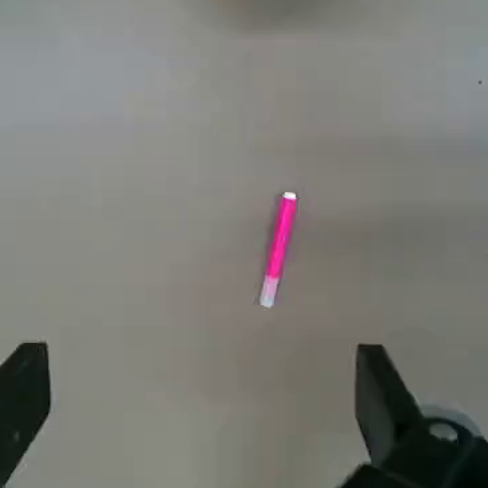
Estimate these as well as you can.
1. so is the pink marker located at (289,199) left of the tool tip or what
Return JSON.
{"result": false}
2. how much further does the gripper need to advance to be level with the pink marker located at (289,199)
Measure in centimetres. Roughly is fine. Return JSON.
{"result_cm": 42}
